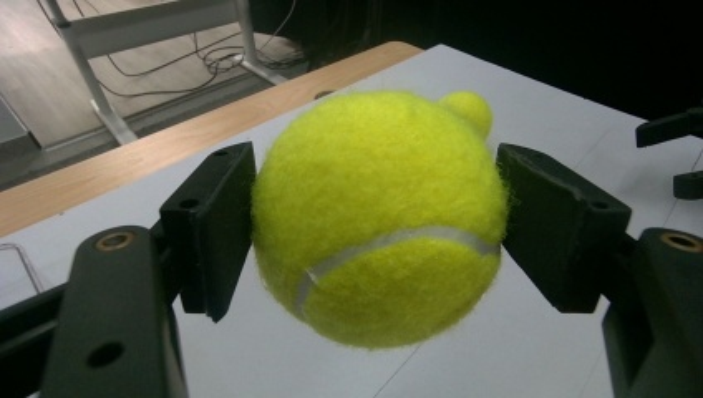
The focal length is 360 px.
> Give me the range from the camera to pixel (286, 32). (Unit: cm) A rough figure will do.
Around 199 centimetres
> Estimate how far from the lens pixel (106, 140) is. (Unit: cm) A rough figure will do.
Around 152 centimetres
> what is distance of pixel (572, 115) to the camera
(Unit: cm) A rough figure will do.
Around 48 centimetres
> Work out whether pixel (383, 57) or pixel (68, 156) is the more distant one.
Pixel (68, 156)
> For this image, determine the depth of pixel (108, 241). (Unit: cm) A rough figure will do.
Around 7 centimetres
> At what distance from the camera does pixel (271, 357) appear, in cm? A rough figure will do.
Around 24 centimetres
